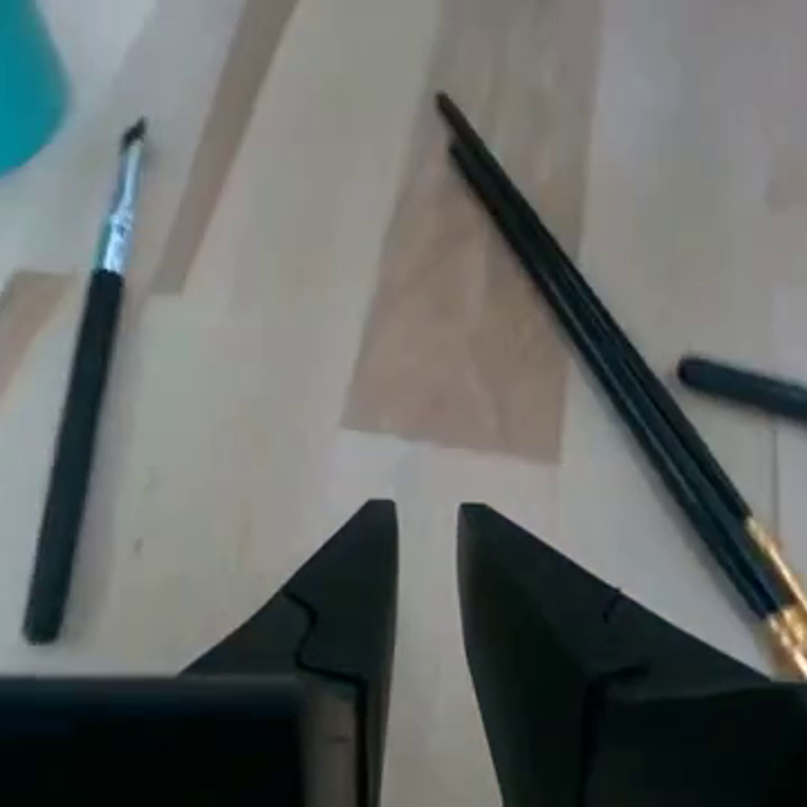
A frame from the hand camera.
Going to the gold ferrule at <758, 534> and then back again, does the gripper move rightward first, in the camera's view?
yes
To make space for a caption beside the thin dark-handled brush at <61, 523>, away from the gold ferrule at <758, 534>, should the image be padded on the left or right edge?
left
To put the thin dark-handled brush at <61, 523> dead centre, is aiming the camera a bit more to the left the correct fix?
yes
